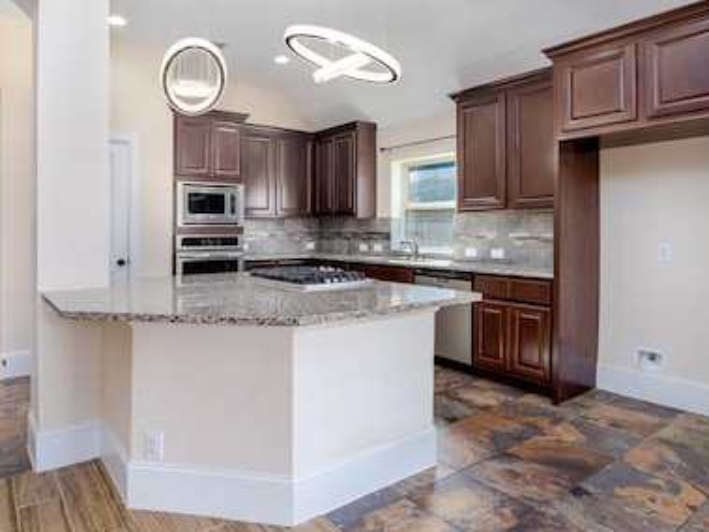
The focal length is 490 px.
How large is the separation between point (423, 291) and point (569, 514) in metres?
1.15

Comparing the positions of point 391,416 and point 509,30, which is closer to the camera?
point 391,416

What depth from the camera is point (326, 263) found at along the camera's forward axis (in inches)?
232

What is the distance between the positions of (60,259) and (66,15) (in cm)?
126

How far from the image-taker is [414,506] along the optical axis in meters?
2.31

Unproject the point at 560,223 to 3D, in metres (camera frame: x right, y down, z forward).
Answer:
(1.43, -0.31, 3.59)

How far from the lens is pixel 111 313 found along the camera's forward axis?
1.84m

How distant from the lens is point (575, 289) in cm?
377

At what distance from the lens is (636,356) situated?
385 cm

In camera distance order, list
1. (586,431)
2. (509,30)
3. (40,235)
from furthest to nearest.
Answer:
1. (509,30)
2. (586,431)
3. (40,235)

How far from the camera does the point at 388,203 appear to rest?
18.6ft

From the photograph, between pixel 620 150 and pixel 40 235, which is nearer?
pixel 40 235

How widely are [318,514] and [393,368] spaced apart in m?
0.72

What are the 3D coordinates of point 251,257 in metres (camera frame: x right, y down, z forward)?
(-1.24, -0.11, 5.72)

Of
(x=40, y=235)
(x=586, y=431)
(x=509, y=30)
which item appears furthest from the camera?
(x=509, y=30)

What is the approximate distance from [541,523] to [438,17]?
3.47 m

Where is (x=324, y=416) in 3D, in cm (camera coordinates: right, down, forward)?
(-14, 65, 220)

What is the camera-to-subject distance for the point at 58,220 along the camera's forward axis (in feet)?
7.82

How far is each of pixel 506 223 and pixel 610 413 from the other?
1.77 m

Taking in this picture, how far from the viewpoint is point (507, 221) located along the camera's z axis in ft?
15.1

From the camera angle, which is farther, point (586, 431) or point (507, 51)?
point (507, 51)

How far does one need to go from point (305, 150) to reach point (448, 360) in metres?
3.08

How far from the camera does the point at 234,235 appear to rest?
17.0 feet
